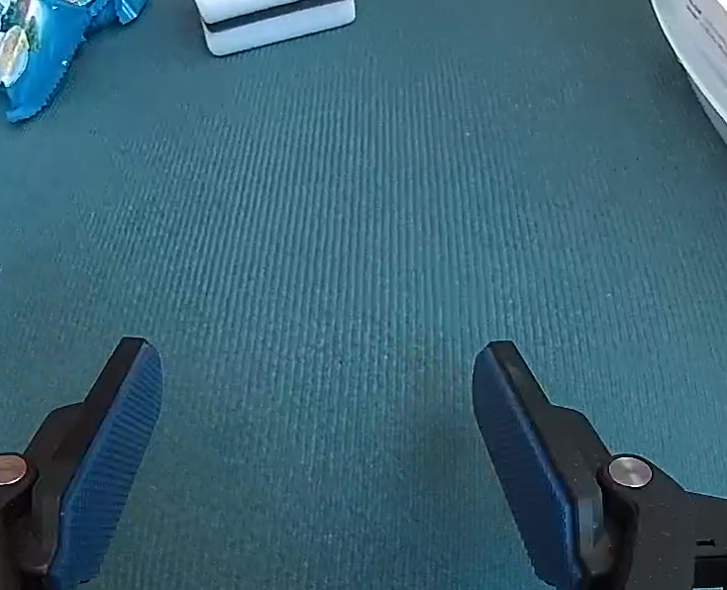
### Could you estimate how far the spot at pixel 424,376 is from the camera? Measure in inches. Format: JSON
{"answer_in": 5.8}

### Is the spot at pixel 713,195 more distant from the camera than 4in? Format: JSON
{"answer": true}

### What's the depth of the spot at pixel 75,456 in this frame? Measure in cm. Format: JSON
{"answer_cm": 8.1}

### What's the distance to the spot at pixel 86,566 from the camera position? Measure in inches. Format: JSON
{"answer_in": 2.9}

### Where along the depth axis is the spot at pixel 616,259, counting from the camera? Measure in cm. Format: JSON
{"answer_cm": 15.7}

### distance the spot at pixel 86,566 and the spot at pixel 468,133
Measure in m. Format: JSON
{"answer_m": 0.160}

